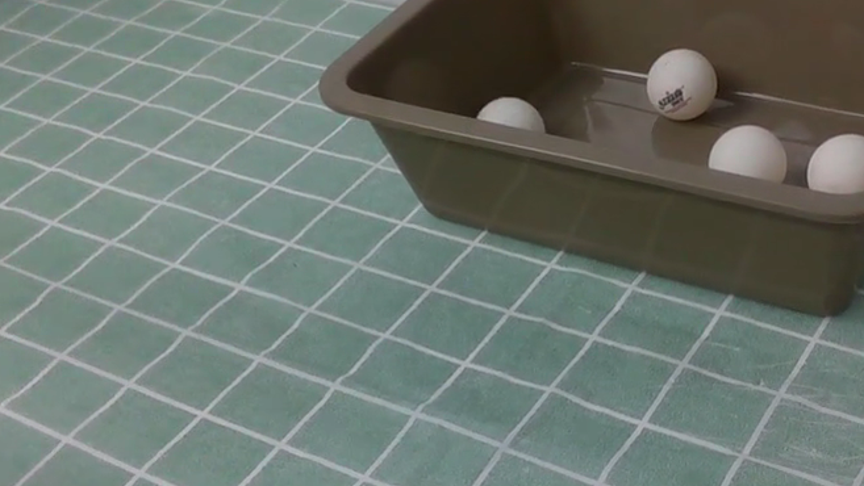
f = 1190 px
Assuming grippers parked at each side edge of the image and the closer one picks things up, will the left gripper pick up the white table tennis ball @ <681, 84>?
no

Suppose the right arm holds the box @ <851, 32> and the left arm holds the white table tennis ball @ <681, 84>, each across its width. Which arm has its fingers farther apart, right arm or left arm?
right arm

